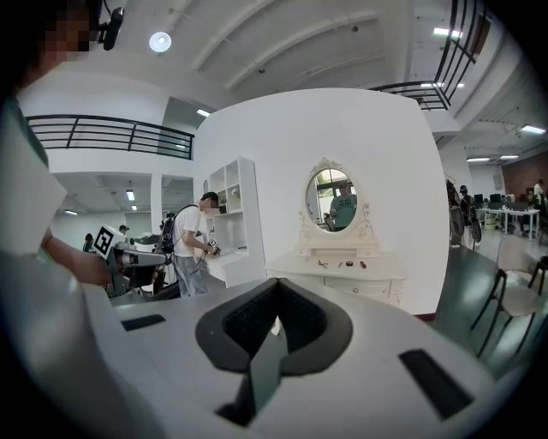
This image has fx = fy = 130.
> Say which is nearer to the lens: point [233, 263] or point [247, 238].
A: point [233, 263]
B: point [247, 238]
A
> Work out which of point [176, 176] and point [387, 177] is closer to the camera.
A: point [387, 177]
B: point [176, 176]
A
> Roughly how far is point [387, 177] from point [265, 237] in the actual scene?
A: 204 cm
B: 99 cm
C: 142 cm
C
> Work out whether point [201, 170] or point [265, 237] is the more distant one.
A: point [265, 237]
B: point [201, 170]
B
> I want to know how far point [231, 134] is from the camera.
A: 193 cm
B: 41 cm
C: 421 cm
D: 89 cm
A
